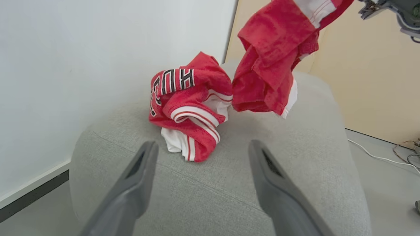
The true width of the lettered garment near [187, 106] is 14.4 centimetres.
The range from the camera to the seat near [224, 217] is 33.1 centimetres.
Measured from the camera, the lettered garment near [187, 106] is 36.1 centimetres away.
